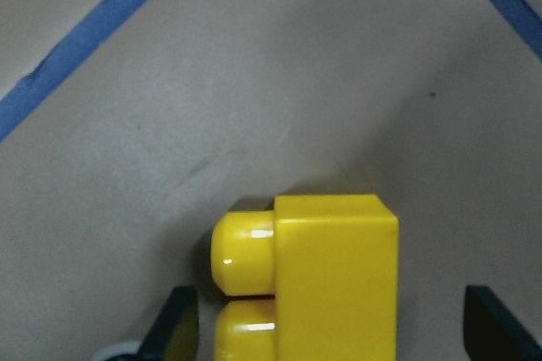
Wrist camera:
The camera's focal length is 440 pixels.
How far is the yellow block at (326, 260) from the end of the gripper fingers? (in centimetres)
3.6
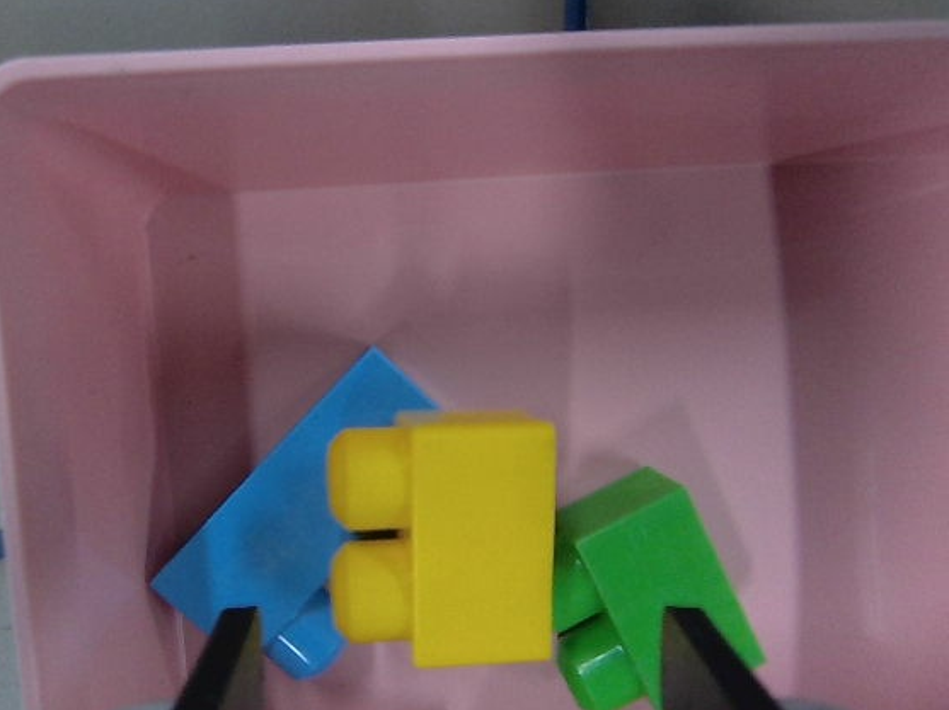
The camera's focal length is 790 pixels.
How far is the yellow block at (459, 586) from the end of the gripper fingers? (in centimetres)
2.0
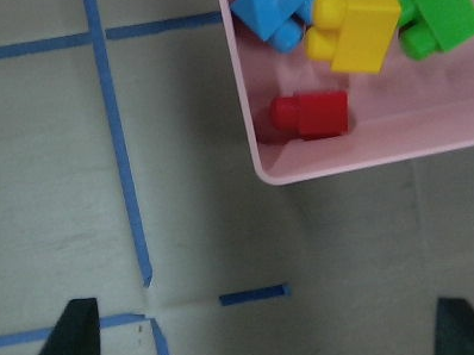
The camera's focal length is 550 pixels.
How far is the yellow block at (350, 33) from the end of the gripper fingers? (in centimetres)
28.2
